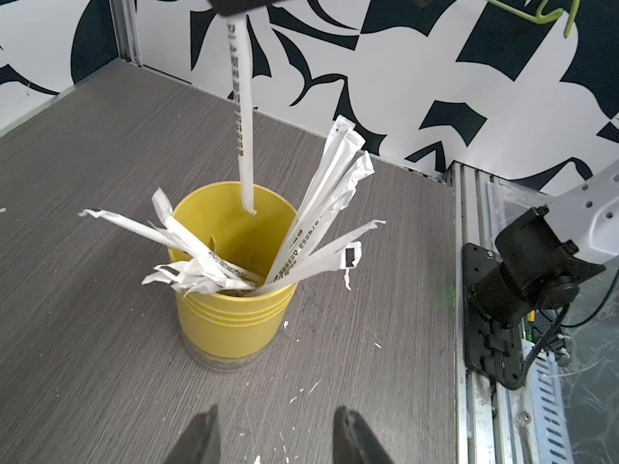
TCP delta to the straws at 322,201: right 39 millimeters, then up 2 millimeters, then forward 175 millimeters
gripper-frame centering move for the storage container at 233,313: left 28 millimeters, then down 67 millimeters
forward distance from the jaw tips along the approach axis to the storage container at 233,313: 136 millimeters
